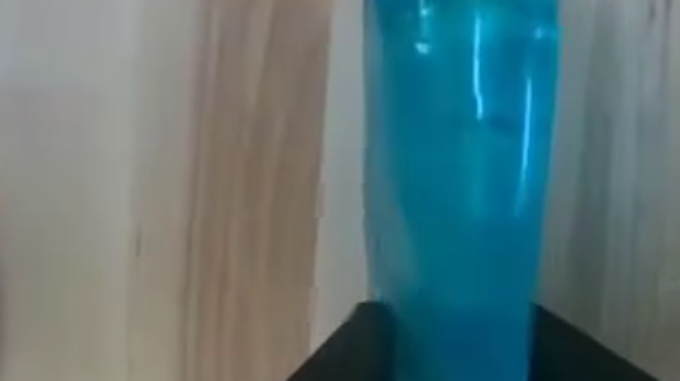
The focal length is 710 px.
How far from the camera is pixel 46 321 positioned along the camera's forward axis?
0.143 m

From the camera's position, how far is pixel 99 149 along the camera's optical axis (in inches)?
5.18

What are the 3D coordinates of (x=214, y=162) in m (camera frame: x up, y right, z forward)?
(0.005, -0.021, 0.120)

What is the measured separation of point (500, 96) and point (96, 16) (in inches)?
3.19

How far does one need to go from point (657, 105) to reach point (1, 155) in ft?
0.397

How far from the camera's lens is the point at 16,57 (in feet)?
0.456

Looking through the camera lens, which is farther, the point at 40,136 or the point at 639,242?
the point at 40,136

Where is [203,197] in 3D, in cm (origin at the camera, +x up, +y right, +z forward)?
(-0.1, -2.3, 12.2)

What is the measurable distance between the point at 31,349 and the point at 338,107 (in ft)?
0.278

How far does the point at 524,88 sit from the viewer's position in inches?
3.16

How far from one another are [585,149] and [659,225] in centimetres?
1.4

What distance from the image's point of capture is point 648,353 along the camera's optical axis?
9.0 centimetres

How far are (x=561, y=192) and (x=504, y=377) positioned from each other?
2.7 centimetres

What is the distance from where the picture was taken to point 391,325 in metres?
0.094

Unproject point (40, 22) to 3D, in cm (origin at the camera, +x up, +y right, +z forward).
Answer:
(3.1, -5.6, 13.5)

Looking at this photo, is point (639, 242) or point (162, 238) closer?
point (639, 242)

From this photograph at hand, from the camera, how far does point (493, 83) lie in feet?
0.262

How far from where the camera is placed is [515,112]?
8.0cm

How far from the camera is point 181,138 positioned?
0.402 feet

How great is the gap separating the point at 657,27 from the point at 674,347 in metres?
0.041

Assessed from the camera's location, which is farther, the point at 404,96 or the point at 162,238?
the point at 162,238
